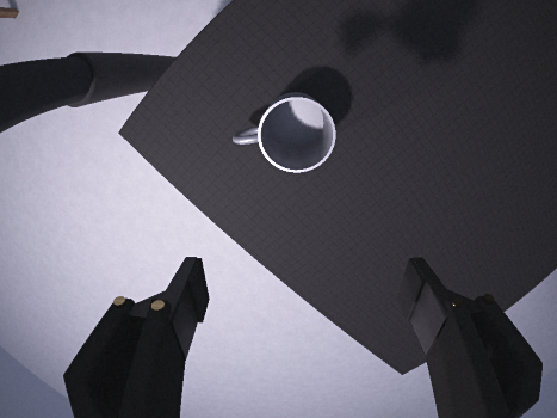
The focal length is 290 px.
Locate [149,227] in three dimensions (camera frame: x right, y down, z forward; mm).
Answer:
(-640, 88, 1344)

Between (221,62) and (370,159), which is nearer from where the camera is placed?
(221,62)

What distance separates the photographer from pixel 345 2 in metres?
0.315

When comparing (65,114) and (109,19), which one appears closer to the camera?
(109,19)

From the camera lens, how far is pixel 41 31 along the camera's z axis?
894 mm

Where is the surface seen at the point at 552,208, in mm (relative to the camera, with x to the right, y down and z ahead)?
(589, -8, 426)

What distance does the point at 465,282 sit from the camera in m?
0.513

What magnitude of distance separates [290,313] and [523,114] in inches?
57.68

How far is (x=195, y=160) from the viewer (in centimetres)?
42.3

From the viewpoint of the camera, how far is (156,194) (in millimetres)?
1263

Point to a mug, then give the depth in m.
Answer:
(292, 133), 0.396 m

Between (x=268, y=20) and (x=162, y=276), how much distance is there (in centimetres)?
144.5

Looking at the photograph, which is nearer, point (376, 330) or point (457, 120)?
point (457, 120)

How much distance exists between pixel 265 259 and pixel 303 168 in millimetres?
225

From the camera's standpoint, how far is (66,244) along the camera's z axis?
1426 mm

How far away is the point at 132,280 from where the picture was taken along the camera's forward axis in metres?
1.508

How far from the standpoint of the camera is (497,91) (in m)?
0.345

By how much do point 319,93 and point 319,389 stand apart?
2.247 m
